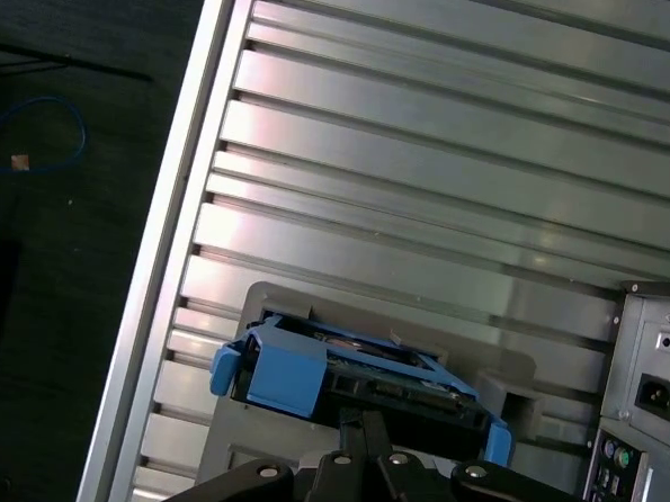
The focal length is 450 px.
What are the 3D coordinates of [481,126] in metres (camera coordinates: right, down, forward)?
(0.111, -0.094, 0.336)

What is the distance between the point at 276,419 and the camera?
0.313 meters

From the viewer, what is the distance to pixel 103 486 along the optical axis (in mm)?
319

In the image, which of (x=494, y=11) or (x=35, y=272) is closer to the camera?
(x=494, y=11)

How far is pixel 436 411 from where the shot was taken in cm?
17.4

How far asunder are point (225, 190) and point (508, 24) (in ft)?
0.820

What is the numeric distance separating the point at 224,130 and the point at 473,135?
0.187 metres

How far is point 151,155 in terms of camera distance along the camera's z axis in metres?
1.145

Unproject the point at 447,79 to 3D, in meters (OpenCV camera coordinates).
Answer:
(0.085, -0.130, 0.337)

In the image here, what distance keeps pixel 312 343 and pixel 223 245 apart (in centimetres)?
15.3

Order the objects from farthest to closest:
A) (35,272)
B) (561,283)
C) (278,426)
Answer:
(35,272) > (561,283) > (278,426)

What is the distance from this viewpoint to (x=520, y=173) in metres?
0.336

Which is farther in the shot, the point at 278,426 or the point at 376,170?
the point at 376,170

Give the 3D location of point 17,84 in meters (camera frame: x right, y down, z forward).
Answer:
(-0.824, -0.431, 1.147)

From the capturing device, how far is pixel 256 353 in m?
0.176

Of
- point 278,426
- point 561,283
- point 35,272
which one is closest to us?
point 278,426

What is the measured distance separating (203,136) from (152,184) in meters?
0.896

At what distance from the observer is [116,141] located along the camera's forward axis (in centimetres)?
114.8

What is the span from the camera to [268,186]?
0.333 metres

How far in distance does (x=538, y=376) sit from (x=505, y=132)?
0.609 ft

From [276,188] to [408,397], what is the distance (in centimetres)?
20.3

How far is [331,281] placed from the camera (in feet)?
1.082

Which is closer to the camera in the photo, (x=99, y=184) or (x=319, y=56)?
(x=319, y=56)
